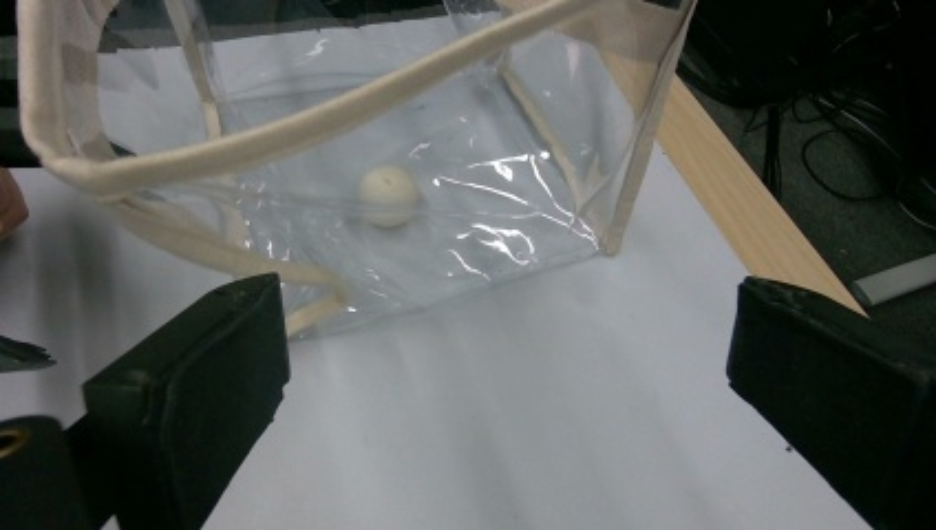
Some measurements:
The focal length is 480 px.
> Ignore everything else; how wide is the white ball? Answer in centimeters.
~3.9 centimetres
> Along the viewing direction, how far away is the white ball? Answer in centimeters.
~32.5 centimetres
